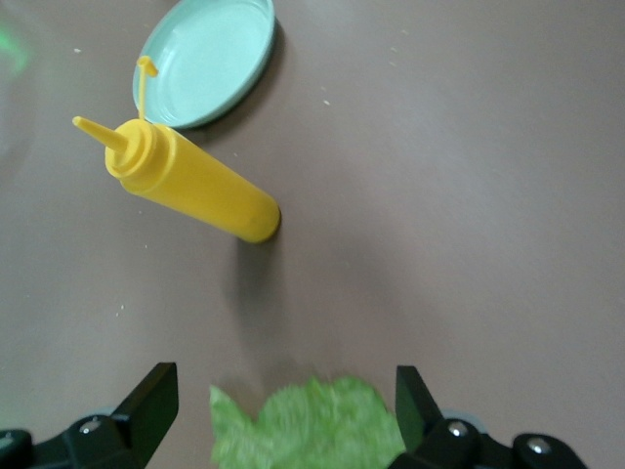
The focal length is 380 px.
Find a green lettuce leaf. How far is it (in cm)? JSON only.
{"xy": [315, 425], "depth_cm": 26.7}
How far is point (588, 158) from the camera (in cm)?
25.3
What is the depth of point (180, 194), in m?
0.246
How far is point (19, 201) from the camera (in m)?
0.542
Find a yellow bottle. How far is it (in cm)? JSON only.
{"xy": [157, 165], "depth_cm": 22.2}
